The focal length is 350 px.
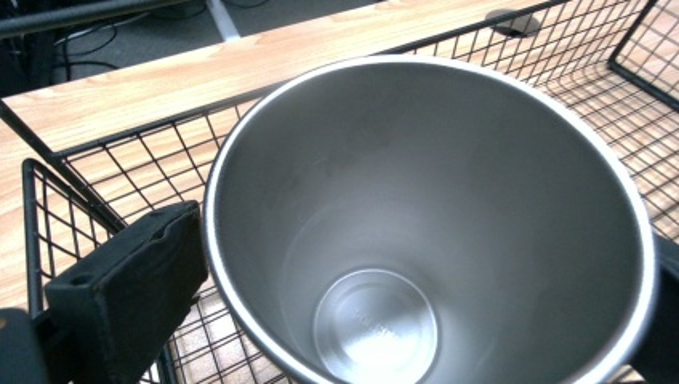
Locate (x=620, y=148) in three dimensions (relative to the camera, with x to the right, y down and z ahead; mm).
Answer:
(185, -29, 227)

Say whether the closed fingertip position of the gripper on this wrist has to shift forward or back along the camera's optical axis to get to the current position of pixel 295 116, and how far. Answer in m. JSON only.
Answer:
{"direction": "back", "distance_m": 0.034}

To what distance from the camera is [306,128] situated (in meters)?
0.092

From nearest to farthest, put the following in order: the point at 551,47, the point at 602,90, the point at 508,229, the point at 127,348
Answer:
the point at 127,348
the point at 508,229
the point at 602,90
the point at 551,47

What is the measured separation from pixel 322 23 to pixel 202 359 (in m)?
0.281

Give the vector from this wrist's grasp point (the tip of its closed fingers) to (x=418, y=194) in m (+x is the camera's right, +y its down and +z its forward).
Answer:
(0.017, -0.007, 0.003)

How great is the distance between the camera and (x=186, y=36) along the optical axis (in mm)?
1411

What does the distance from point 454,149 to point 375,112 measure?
0.026 meters

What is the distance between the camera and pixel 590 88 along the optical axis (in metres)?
0.262

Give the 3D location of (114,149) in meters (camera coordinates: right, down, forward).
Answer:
(-0.147, -0.028, 0.226)

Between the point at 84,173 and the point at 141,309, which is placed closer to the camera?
the point at 141,309

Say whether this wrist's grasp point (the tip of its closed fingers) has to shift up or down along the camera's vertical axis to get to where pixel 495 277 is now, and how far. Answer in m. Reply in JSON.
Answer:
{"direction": "down", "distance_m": 0.018}

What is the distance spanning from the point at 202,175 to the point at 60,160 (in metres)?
0.093

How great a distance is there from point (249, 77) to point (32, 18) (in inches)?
7.00

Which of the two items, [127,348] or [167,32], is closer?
[127,348]

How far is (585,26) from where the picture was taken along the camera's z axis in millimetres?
314

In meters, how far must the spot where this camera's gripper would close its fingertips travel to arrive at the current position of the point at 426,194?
0.020

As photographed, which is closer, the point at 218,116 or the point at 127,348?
the point at 127,348

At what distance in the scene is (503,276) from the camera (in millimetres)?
100

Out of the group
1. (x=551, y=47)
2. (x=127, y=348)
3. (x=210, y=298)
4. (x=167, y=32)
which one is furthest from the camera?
(x=167, y=32)

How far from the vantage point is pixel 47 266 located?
0.588 ft

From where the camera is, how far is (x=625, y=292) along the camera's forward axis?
5.6cm

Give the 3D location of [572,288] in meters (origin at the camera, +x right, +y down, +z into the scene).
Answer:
(0.047, 0.019, 0.069)

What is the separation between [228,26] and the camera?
1404 mm

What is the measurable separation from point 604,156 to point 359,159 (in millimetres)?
62

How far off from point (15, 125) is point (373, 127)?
0.365 ft

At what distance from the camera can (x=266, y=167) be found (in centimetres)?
8.4
